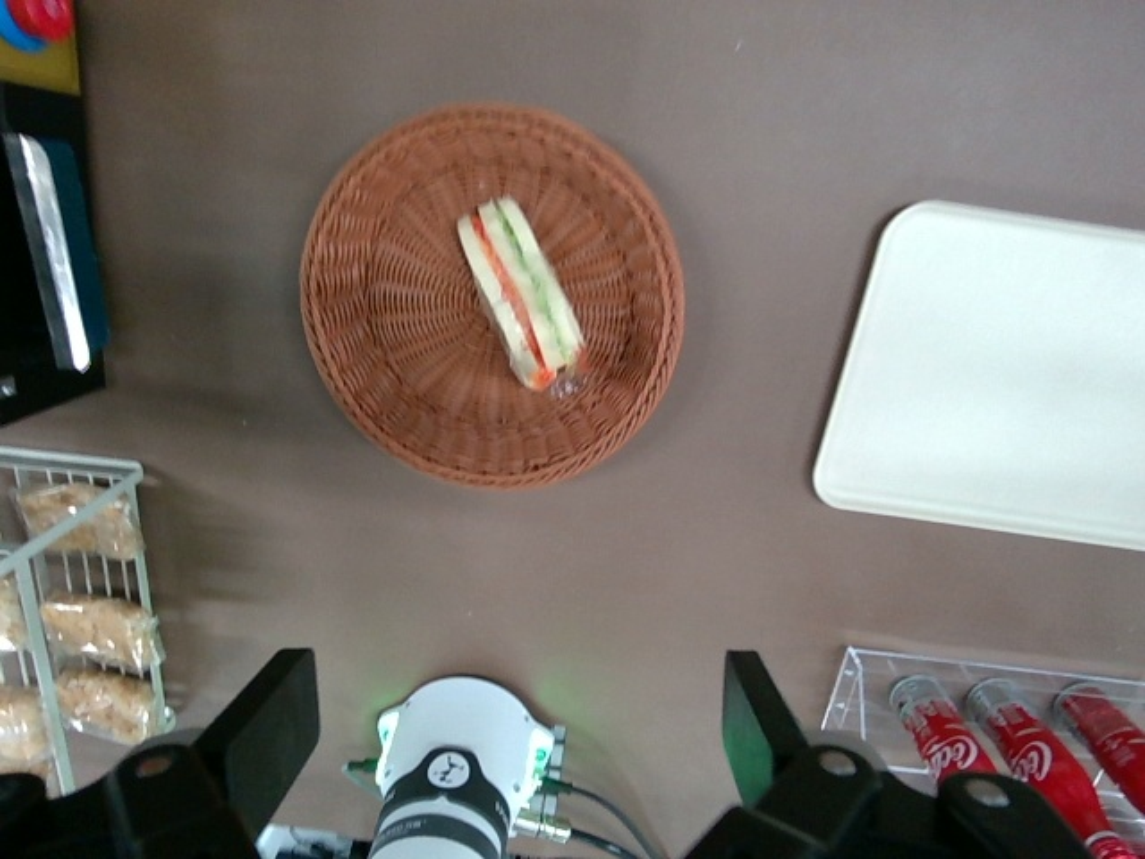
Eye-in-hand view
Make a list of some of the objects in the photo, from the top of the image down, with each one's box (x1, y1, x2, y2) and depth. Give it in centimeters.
1. brown wicker basket: [301, 104, 683, 489], 58.1 cm
2. wrapped sandwich: [458, 197, 585, 390], 49.2 cm
3. white tray: [814, 202, 1145, 549], 58.3 cm
4. white wire basket: [0, 446, 174, 795], 67.9 cm
5. packaged bread: [14, 483, 143, 560], 62.0 cm
6. packaged bread: [41, 592, 163, 673], 66.5 cm
7. white wire basket: [821, 648, 1145, 845], 71.2 cm
8. packaged bread: [57, 668, 161, 744], 69.1 cm
9. red coca-cola bottle: [889, 675, 997, 782], 61.1 cm
10. red coca-cola bottle: [966, 678, 1136, 859], 61.1 cm
11. red coca-cola bottle: [1054, 682, 1145, 812], 63.1 cm

